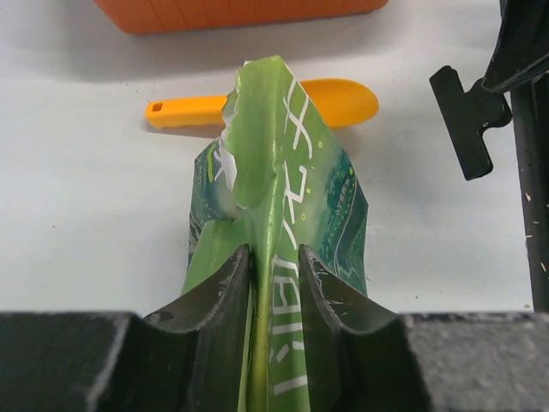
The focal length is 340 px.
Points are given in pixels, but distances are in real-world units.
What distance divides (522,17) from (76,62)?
43.0 centimetres

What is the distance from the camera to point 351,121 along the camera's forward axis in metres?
0.304

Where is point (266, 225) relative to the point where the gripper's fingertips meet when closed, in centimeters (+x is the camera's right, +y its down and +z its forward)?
(-0.4, -1.2, -1.3)

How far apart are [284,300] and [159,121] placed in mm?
278

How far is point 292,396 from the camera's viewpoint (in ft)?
0.387

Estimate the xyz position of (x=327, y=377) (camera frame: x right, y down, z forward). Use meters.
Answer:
(0.009, 0.033, 0.068)

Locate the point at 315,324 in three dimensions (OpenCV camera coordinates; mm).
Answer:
(9, 28, 86)

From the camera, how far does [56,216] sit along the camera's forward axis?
337 mm

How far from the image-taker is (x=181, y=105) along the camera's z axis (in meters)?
0.335

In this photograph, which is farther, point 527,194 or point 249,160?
point 527,194

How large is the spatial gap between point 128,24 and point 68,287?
0.284 m

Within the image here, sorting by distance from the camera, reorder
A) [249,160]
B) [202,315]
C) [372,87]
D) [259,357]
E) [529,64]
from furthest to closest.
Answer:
[372,87], [529,64], [249,160], [259,357], [202,315]

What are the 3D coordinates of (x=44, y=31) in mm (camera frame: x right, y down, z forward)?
(-283, -216, 395)

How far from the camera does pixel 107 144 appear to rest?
1.170 ft

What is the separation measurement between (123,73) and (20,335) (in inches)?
16.26

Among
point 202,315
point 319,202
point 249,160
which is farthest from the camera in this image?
point 319,202

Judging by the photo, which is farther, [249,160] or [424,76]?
[424,76]

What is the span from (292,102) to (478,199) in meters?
0.256

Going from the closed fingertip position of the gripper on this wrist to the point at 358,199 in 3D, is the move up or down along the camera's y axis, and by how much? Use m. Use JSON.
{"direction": "up", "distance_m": 0.027}

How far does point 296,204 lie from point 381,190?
7.80 inches

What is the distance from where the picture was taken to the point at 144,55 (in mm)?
384

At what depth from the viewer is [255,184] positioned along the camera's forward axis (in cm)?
15.0

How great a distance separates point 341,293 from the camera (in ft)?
0.305

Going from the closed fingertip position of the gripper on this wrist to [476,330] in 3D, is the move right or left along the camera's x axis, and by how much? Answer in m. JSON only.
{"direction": "right", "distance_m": 0.022}

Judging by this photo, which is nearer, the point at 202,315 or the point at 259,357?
the point at 202,315

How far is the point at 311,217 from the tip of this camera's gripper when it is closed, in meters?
0.041

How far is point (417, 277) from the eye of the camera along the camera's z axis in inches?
12.52
